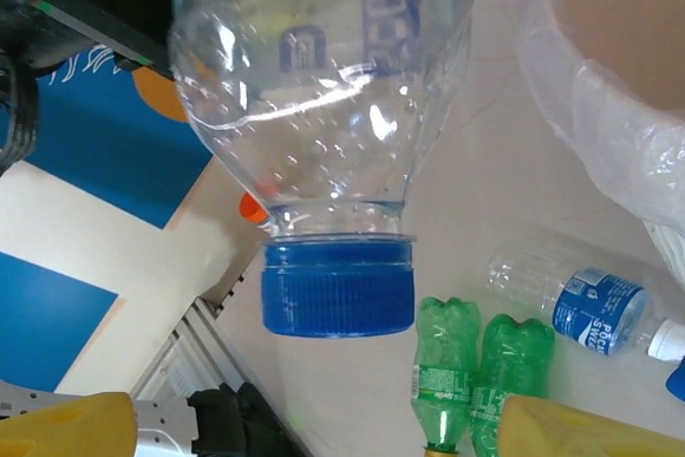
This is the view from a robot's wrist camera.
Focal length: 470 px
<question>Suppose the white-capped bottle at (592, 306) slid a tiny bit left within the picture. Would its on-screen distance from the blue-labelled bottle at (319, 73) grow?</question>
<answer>no</answer>
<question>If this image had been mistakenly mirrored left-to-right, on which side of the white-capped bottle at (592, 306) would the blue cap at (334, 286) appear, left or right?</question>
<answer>right</answer>
